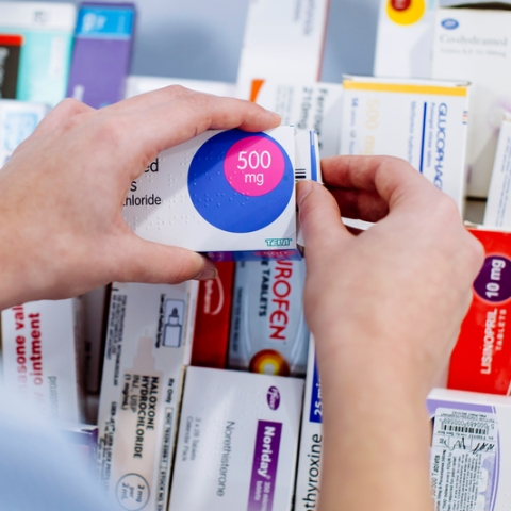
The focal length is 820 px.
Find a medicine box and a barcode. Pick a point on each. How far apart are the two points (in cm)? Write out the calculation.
Medicine box: pixel (410, 126), depth ≈ 49.1 cm
Barcode: pixel (463, 429), depth ≈ 46.7 cm
Difference in the image plane ≈ 17.9 cm
Depth difference = 49.1 - 46.7 = 2.4 cm
Straight-line distance = √(difference in the image plane² + depth difference²) = √(17.9² + 2.4²) = 18.1 cm
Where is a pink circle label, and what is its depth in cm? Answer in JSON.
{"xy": [253, 166], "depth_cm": 43.0}
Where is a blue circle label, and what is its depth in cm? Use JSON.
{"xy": [228, 193], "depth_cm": 43.1}
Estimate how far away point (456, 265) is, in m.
0.36
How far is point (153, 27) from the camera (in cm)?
61.4
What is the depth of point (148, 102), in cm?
42.1
